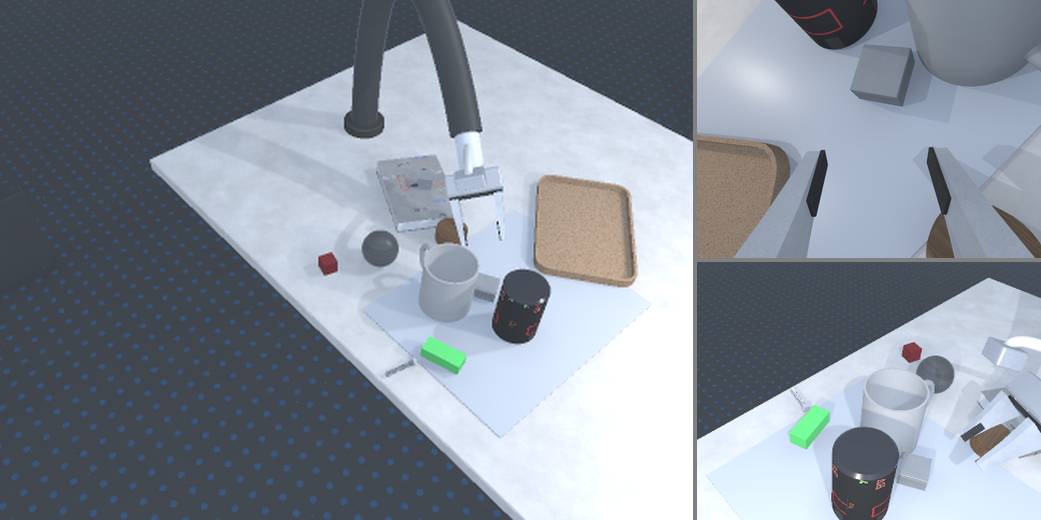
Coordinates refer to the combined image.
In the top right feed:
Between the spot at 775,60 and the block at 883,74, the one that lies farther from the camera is the spot at 775,60.
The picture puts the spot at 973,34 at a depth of 11 cm.
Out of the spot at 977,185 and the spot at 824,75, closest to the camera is the spot at 977,185.
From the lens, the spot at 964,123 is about 16 cm away.
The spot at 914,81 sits 18 cm from the camera.
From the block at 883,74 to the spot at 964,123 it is 7 cm.
